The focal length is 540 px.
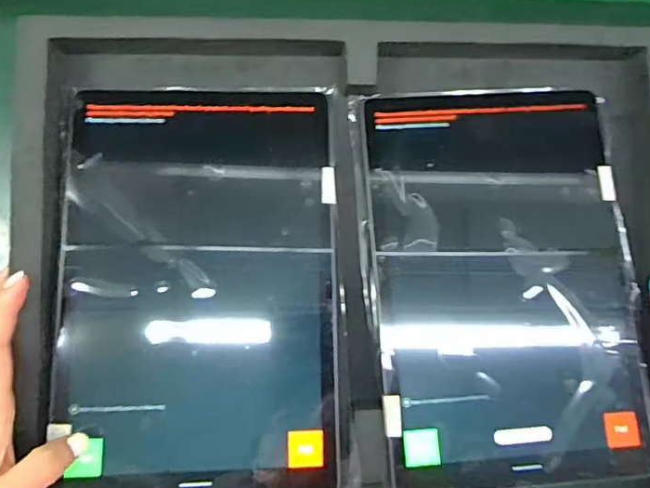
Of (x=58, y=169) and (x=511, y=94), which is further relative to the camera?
(x=511, y=94)

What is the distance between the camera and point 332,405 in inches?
12.95

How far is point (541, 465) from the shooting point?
0.329 meters

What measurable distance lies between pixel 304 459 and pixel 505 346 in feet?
0.466

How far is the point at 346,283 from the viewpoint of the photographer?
343 millimetres

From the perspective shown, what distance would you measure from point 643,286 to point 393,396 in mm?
182

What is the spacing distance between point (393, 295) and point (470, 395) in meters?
0.077

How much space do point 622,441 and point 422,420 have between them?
0.127 metres

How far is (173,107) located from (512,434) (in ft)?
0.979

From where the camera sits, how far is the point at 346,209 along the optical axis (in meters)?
0.355

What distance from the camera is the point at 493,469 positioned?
0.329m

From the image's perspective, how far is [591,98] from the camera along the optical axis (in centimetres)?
36.9

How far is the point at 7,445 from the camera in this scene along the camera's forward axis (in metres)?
0.288

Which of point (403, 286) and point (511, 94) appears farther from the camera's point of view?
point (511, 94)

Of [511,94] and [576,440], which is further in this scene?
[511,94]

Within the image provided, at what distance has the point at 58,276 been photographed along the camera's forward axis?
33.1cm

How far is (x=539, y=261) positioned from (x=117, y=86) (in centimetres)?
29.6

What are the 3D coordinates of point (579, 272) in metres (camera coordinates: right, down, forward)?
(0.166, 0.019, 0.347)

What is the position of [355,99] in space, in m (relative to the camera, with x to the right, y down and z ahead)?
(0.021, -0.099, 0.366)

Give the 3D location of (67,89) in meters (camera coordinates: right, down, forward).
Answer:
(-0.162, -0.097, 0.336)

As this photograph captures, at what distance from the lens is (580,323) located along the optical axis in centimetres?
34.3
